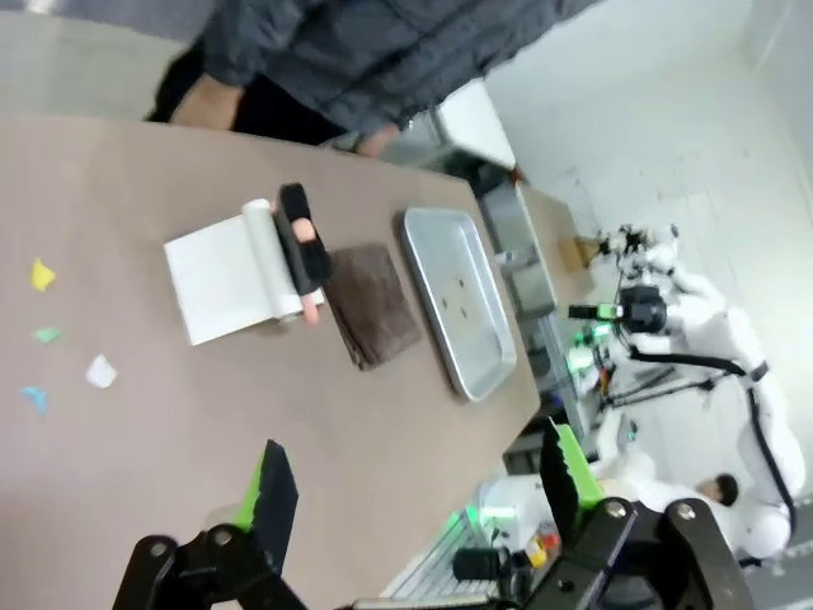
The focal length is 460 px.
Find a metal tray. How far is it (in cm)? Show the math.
Location: (445, 247)
Edge pixels: (431, 208), (492, 390)
Size in pixels = sqrt((492 - 431)^2 + (390 - 208)^2) = 192 px
Real size: about 37.4 cm
Distance = focal length * real size / size in pixels = 460 * 37.4 / 192 = 89.6 cm
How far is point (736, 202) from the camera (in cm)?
316.5
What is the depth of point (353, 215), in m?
0.683
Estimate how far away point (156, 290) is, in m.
0.380
